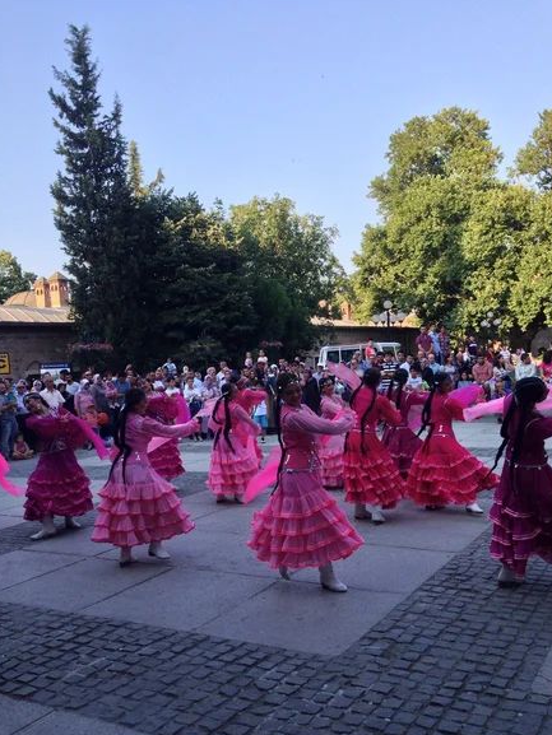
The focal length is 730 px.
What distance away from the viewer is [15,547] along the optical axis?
26.8 feet

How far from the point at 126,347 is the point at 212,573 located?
2210cm

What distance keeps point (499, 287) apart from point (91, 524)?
1146 inches

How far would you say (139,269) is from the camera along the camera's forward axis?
28.1 meters

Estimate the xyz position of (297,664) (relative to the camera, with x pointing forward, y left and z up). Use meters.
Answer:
(4.65, -0.14, -1.90)

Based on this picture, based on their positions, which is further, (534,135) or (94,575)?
(534,135)

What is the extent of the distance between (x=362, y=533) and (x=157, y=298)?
21763 millimetres

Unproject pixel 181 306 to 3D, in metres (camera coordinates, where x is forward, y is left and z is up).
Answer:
(28.36, 3.66, 2.37)

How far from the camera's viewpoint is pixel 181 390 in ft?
61.5

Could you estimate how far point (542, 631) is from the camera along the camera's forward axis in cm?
497

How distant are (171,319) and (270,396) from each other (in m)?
11.2

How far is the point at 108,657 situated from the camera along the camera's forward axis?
4.95m

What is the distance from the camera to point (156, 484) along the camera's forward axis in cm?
705

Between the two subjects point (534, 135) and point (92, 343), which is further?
point (534, 135)

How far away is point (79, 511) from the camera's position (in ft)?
27.7

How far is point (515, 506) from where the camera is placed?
576 centimetres

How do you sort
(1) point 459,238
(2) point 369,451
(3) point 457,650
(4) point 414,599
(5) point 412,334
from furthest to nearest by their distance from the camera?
(5) point 412,334 > (1) point 459,238 > (2) point 369,451 > (4) point 414,599 > (3) point 457,650

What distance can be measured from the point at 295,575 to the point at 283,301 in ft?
86.2

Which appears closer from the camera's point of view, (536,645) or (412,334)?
(536,645)

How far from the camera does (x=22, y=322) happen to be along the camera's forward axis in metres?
26.4

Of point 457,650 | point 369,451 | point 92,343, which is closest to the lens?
point 457,650

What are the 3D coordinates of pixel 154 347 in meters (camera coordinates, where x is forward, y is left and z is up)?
(29.04, 4.81, 0.81)

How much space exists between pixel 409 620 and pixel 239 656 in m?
1.31
